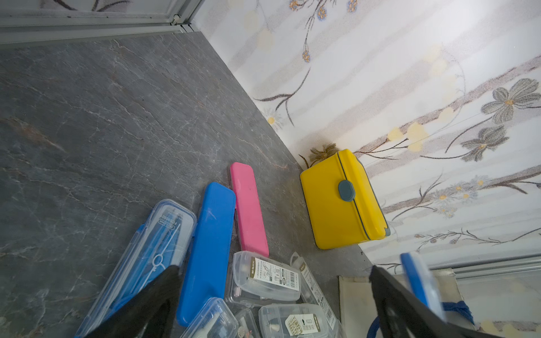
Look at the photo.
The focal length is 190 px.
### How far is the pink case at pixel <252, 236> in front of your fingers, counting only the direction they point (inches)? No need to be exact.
About 6 in

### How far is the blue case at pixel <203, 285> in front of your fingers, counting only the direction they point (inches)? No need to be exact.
About 3 in

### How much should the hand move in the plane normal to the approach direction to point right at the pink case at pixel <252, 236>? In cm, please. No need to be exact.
3 cm to the left / 13 cm down

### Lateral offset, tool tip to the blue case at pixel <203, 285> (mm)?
79 mm to the left

